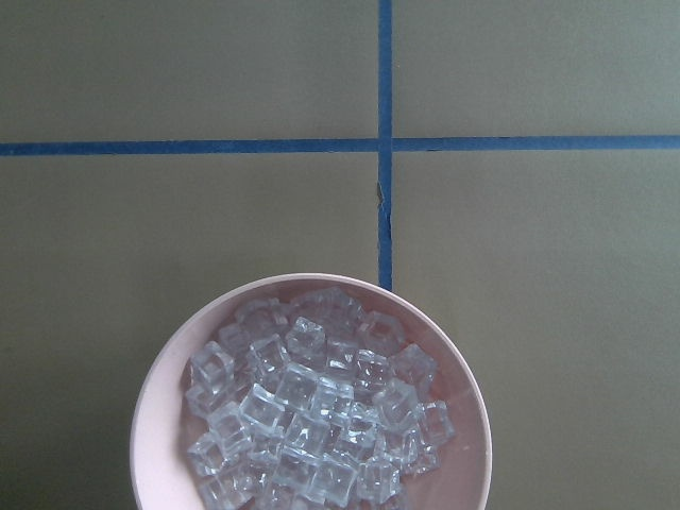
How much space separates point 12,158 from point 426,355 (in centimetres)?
34.8

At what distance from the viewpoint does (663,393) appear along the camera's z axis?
14.39 inches

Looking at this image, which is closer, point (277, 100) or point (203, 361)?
point (203, 361)

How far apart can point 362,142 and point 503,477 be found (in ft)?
0.895

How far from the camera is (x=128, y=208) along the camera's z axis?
379 mm

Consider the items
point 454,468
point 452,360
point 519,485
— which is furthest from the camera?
point 519,485

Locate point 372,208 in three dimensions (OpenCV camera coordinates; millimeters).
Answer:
(24, -34, 374)

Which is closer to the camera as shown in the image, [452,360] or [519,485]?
[452,360]

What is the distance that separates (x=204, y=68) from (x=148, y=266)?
0.521 ft

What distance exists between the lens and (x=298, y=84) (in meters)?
0.378

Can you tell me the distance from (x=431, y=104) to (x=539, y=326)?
0.612 ft

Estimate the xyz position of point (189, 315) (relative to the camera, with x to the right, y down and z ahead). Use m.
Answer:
(-0.116, 0.047, 0.375)

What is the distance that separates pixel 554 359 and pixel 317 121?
25.4 cm

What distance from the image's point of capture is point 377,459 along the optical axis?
31.4cm

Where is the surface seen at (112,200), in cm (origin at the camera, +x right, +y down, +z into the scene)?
(-17.7, -4.1, 37.9)

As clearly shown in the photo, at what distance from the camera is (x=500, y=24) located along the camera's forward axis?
37.5cm

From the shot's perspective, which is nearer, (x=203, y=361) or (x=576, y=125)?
(x=203, y=361)

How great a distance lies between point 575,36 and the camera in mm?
373

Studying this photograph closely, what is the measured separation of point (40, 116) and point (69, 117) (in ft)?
0.075

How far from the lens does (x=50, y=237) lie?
380 mm

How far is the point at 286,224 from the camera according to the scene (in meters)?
0.375

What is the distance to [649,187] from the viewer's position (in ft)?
1.211

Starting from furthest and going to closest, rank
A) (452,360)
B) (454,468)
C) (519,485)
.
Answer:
(519,485)
(454,468)
(452,360)
